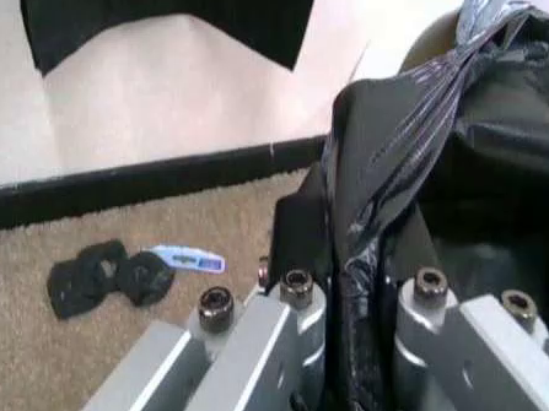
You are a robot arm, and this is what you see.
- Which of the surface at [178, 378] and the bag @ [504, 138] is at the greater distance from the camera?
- The bag @ [504, 138].
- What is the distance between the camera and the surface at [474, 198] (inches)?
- 5.5 in.
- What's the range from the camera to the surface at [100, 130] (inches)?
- 19.1 in.
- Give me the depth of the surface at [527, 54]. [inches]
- 5.7 in.
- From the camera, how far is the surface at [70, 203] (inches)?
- 20.3 in.
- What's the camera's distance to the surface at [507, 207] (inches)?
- 5.4 in.
